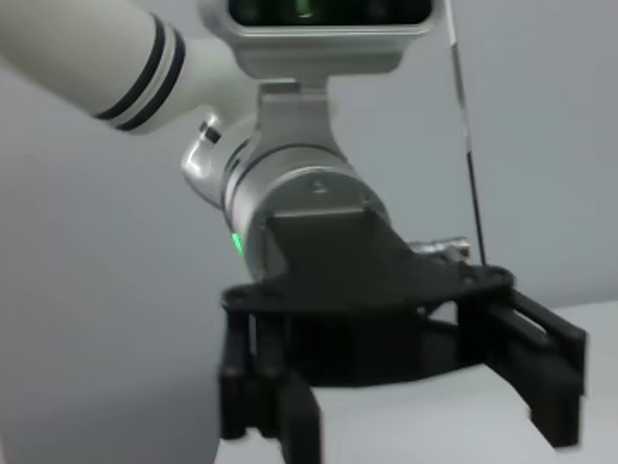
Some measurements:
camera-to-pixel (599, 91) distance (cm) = 76.5
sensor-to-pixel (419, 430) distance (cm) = 60.5
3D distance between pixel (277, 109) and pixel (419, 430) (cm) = 24.7
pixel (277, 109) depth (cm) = 44.1
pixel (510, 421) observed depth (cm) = 59.4
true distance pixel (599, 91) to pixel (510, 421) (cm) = 29.2
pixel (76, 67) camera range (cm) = 46.6
